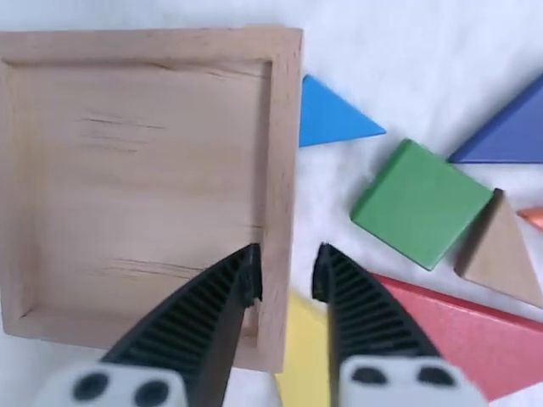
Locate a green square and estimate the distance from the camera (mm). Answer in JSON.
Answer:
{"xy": [422, 201], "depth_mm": 136}

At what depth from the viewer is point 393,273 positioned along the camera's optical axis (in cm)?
15.0

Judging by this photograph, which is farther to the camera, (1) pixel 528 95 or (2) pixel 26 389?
(2) pixel 26 389

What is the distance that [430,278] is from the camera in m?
0.149

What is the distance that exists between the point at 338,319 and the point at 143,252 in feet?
0.306

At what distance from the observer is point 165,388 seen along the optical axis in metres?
0.072

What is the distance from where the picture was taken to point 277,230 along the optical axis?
13.6cm

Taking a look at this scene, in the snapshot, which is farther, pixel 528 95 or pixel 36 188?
pixel 36 188

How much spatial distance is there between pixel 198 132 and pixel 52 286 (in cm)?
9.2

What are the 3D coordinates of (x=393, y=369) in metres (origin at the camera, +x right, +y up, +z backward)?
(0.022, -0.032, -0.075)

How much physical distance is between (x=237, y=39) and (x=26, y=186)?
10.3cm

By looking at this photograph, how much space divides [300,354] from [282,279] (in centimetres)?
3.6

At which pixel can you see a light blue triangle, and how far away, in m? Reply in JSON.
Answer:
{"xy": [332, 114], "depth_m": 0.133}

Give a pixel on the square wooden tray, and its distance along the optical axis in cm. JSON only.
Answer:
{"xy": [283, 126], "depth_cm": 13.1}

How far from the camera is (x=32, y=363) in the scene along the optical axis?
0.565 feet

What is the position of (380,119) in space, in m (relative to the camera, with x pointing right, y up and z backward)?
(0.037, 0.031, -0.141)

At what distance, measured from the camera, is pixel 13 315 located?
160 millimetres

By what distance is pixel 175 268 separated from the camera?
154 mm

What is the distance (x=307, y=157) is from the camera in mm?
145

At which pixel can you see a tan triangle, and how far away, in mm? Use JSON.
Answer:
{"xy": [501, 249], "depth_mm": 138}

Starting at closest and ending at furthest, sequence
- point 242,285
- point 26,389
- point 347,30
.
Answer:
point 242,285, point 347,30, point 26,389
